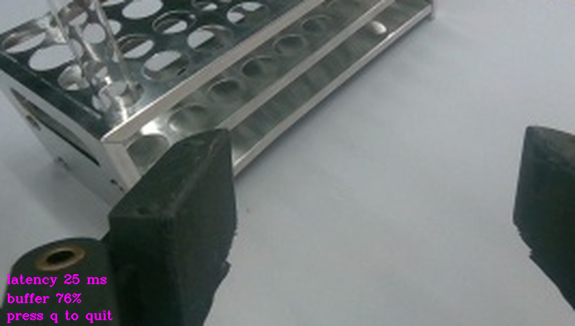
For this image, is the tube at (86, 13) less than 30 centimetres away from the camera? Yes.
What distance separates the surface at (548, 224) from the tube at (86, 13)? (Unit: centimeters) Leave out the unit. 15.1
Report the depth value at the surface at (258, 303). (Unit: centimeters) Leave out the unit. 19.8
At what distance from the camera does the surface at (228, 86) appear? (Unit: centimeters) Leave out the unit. 22.1
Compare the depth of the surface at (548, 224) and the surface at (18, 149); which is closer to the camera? surface at (548, 224)
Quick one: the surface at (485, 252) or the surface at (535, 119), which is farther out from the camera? surface at (535, 119)
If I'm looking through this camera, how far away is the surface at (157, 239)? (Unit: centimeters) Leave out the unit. 6.9
